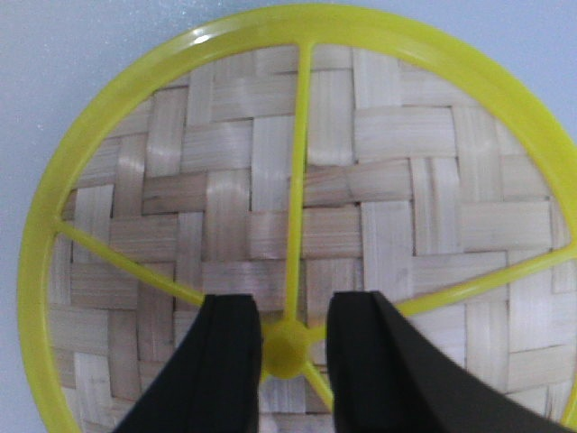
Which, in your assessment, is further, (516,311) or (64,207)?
(64,207)

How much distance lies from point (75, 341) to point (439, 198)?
0.139 m

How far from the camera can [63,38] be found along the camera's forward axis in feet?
0.609

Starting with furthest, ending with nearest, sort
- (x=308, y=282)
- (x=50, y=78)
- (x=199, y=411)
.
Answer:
1. (x=50, y=78)
2. (x=308, y=282)
3. (x=199, y=411)

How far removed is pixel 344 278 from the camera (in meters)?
0.140

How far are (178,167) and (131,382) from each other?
7.8cm

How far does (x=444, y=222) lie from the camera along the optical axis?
0.469 ft

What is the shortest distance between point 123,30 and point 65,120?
45mm

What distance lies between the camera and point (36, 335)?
171 millimetres

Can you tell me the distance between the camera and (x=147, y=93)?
0.160 metres

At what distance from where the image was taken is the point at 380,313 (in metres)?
0.100

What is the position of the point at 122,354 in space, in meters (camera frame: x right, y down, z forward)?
(-0.058, 0.052, 0.158)

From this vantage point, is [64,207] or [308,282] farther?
[64,207]

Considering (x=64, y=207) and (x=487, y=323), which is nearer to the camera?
(x=487, y=323)

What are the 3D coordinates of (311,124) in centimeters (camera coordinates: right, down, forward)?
(0.9, -2.7, 14.7)

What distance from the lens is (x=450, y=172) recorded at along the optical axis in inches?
5.71

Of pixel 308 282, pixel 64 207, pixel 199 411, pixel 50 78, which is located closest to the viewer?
pixel 199 411

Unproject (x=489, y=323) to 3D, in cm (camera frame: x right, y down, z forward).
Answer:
(6.6, 3.8, 14.4)

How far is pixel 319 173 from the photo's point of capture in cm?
14.3

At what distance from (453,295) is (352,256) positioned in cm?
3.4

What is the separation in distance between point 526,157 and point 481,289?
46 millimetres

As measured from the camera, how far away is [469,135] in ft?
0.481
